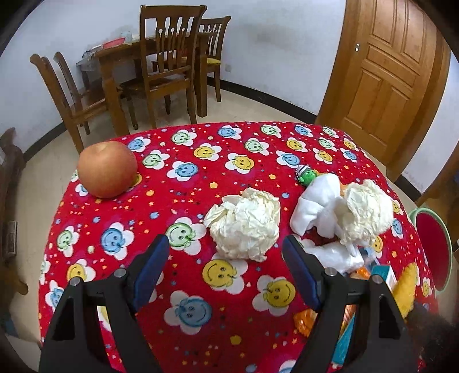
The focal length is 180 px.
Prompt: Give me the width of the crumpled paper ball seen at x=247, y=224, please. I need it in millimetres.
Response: 59mm.

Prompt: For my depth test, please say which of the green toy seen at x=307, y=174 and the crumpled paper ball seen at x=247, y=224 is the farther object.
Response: The green toy.

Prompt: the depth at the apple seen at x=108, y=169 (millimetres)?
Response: 155mm.

